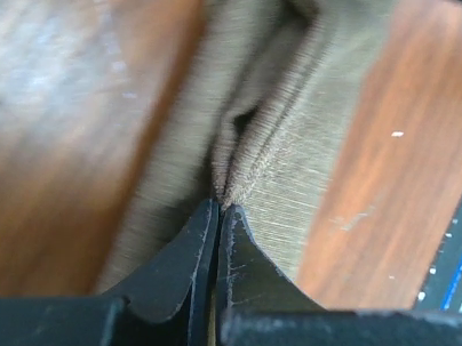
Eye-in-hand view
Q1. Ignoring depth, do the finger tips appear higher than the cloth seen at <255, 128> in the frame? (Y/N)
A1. N.

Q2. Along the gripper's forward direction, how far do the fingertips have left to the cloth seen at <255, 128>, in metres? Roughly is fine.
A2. About 0.02 metres.

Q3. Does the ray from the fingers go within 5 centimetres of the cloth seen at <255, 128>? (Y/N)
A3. Y.

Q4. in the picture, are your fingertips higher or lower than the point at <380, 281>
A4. Higher.

